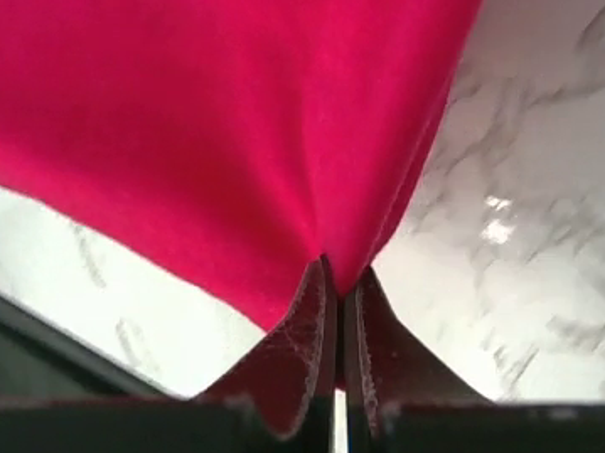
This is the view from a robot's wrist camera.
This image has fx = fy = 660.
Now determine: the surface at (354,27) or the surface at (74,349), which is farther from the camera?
The surface at (74,349).
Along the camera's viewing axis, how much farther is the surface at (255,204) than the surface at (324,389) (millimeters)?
92 mm.
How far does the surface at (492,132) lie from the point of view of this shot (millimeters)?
170 mm.
